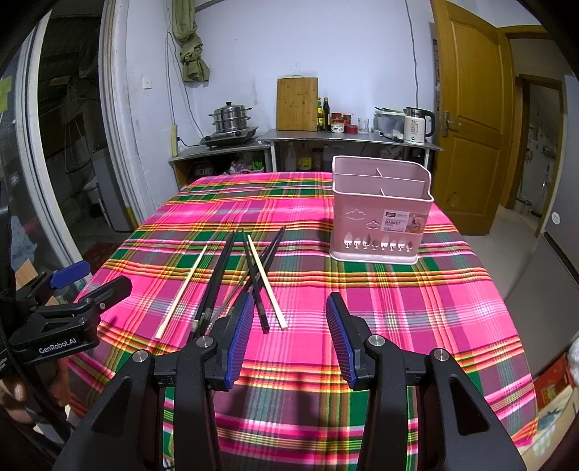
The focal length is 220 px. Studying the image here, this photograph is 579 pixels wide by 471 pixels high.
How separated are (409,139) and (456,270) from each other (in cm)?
119.1

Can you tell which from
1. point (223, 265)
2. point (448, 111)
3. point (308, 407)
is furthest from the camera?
point (448, 111)

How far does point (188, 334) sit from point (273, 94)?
1.772 metres

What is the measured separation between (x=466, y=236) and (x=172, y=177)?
2457 millimetres

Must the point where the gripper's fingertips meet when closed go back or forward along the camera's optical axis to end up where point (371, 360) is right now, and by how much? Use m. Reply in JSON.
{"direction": "back", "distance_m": 0.061}

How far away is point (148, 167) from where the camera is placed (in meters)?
1.179

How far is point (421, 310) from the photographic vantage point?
9.61 inches

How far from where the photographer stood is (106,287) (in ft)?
0.425

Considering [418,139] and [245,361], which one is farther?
[418,139]

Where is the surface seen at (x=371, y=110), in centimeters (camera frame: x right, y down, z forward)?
(65.1, -103.5, 142.3)

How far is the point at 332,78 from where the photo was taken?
4.371ft

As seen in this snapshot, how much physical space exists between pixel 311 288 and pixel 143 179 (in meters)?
1.383

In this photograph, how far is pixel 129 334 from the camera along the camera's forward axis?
0.775ft

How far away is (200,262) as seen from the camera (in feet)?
1.176

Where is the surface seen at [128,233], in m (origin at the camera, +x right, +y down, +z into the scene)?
(-1.542, -0.097, 1.750)

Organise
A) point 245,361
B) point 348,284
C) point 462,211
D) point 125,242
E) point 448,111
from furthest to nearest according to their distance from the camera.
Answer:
point 462,211 > point 448,111 > point 125,242 > point 348,284 > point 245,361

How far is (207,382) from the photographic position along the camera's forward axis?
0.200ft

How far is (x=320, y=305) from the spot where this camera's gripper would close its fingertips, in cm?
15.2

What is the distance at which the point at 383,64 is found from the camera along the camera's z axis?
117.9cm

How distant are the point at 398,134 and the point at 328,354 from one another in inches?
59.28

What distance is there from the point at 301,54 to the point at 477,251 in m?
2.084

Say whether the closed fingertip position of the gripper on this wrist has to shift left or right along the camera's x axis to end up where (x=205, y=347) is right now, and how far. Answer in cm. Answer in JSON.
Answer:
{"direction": "left", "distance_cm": 3.2}

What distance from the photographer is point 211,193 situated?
62.2 centimetres

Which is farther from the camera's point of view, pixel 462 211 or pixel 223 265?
pixel 462 211

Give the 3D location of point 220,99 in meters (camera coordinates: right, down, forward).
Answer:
(-0.557, -1.190, 1.510)

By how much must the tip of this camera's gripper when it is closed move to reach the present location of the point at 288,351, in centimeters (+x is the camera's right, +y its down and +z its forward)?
(-0.1, 8.0, 9.3)

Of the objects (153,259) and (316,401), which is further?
(153,259)
